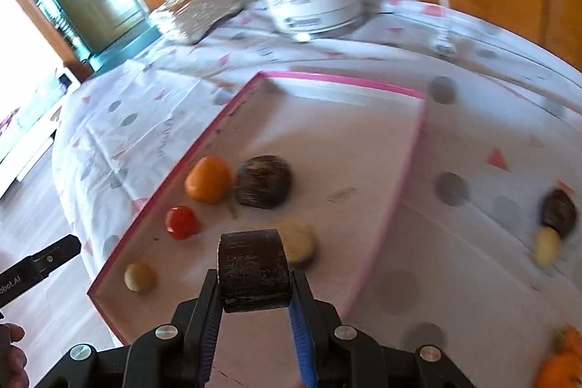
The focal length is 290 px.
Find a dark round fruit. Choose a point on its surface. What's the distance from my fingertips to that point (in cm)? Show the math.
Where the fingertips would meet: at (257, 280), depth ≈ 12.9 cm
Dark round fruit: at (265, 177), depth ≈ 22.0 cm
Forward = object depth − fingertip depth = 22.0 − 12.9 = 9.1 cm
Right of the fingertips ≈ 0.6 cm
Down from the fingertips ≈ -5.5 cm
Total distance = √(forward² + right² + down²) = √(9.1² + 0.6² + (-5.5)²) = 10.6 cm
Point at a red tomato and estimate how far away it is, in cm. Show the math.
Position in the image: (181, 224)
Edge pixels: (173, 207), (188, 236)
Size in the image = √((188 − 173)² + (236 − 207)²) = 33 px
Real size ≈ 2.7 cm
Distance = focal length × real size ÷ size in the image = 290 × 2.7 ÷ 33 = 23.7 cm
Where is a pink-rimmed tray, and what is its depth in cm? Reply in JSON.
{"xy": [345, 135], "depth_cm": 24.7}
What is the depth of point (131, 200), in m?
0.305
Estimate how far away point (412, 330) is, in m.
0.150
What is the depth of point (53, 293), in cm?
102.0
